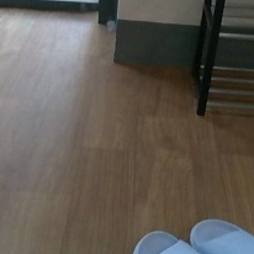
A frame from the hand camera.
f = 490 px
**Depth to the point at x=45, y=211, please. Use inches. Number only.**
32.0

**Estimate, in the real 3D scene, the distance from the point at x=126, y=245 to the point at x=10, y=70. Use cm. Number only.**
61.4

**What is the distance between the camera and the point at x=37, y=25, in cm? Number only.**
143.0

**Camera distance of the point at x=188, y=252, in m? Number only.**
0.708

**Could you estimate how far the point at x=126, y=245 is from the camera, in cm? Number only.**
76.4

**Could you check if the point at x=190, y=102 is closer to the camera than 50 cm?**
No.

